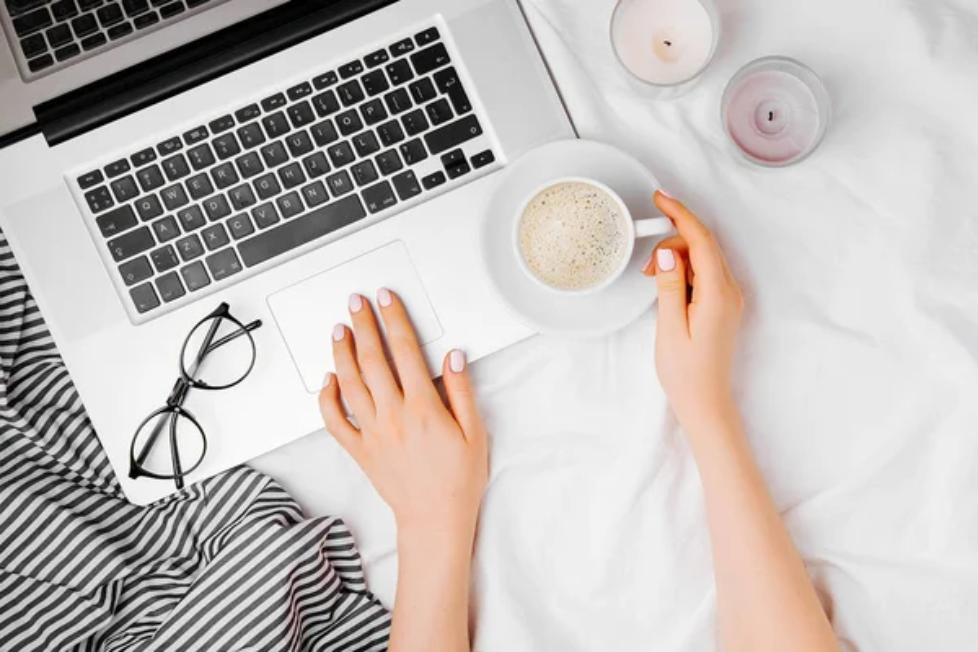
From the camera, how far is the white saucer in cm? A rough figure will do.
Approx. 92 centimeters
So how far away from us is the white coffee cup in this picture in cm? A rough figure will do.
Approx. 88 centimeters
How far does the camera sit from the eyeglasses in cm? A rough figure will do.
Approx. 93 centimeters
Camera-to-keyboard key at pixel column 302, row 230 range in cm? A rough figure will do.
Approx. 92 centimeters
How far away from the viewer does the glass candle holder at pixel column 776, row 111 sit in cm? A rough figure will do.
Approx. 95 centimeters
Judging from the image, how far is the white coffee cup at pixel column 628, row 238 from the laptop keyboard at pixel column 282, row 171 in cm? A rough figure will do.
Approx. 25 centimeters
